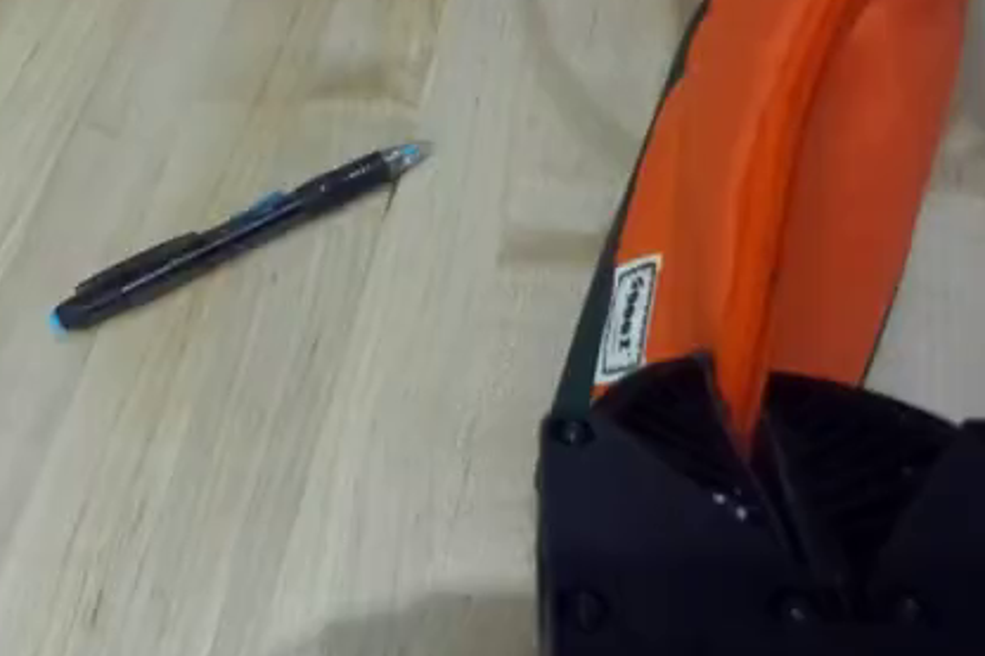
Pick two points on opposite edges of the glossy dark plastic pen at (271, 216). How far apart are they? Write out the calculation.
Real size ~ 14.7 cm
Endpoints: (51, 322), (425, 143)
Apparent size = sqrt((425 - 51)**2 + (322 - 143)**2) = 415 px
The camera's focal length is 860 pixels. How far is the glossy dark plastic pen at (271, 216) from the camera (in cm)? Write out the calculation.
Distance = focal length * real size / apparent size = 860 * 14.7 / 415 = 30.5 cm
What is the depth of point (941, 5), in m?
0.24
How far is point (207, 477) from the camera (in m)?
0.28
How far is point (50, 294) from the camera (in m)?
0.32
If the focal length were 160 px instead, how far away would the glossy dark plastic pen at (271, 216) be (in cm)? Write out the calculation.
Distance = focal length * real size / apparent size = 160 * 14.7 / 415 = 5.7 cm
